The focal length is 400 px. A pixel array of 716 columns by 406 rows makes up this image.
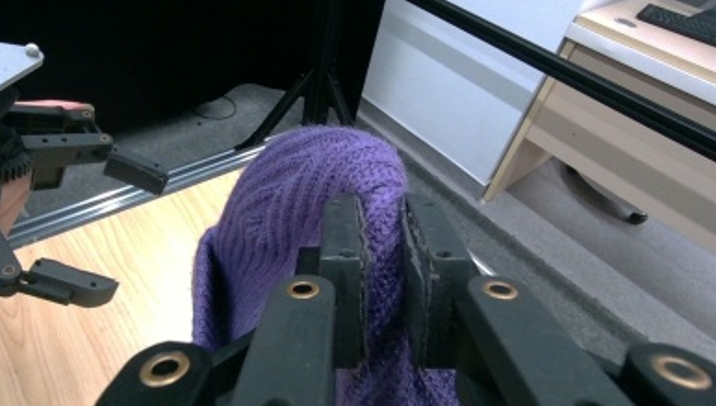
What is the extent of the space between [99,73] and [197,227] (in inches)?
43.36

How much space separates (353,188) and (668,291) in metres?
1.75

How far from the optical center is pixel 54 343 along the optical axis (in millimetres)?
424

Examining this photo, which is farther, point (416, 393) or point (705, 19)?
point (705, 19)

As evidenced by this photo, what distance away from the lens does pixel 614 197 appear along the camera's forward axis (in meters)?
1.67

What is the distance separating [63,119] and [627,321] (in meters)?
1.56

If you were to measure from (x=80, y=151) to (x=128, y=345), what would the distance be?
0.905ft

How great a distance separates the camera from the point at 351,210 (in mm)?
96

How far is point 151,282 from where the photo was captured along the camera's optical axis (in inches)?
19.50

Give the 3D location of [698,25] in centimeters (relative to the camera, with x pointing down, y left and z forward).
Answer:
(-52.6, -100.2, 121.4)

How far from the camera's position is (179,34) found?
56.31 inches

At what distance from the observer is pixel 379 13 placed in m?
1.35

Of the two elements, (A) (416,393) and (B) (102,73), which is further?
(B) (102,73)

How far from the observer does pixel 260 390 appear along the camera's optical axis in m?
0.05

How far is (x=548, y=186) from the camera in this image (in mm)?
1765

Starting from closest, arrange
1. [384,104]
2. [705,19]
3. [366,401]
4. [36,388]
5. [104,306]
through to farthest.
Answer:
[366,401], [36,388], [104,306], [705,19], [384,104]

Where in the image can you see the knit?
[323, 201]

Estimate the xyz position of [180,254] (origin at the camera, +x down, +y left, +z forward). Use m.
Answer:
(0.069, 0.237, 0.531)
